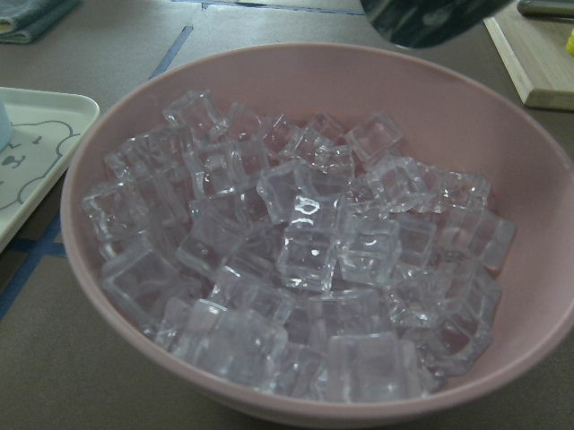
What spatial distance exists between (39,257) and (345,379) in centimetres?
20.9

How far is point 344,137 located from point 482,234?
3.72 inches

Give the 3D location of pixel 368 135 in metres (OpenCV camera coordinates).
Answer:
(0.047, -0.047, 0.242)

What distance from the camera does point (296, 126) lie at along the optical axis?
244 millimetres

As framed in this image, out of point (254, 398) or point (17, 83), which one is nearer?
point (254, 398)

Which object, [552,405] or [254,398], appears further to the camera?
[552,405]

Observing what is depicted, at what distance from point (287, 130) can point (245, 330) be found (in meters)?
0.141

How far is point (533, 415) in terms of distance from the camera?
194 mm

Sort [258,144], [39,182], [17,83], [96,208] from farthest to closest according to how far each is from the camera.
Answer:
[17,83] > [39,182] > [258,144] > [96,208]

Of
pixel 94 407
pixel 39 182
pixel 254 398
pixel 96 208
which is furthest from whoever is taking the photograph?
pixel 39 182

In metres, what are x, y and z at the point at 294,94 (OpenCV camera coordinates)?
(0.004, -0.072, 0.245)

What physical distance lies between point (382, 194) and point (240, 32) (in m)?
0.331

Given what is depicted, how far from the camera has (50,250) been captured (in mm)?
253

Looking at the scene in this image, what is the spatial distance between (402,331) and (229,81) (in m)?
0.161

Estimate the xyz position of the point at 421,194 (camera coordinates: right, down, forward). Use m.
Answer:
(0.069, -0.012, 0.213)

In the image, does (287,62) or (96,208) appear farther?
(287,62)

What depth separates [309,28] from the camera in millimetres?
477

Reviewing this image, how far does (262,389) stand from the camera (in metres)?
0.121

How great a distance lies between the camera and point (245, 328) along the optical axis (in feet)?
0.427

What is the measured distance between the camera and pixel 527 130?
7.62 inches

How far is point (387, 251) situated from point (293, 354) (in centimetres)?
7.8

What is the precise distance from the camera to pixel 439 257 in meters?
0.194

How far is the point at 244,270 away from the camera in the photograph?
0.185 metres
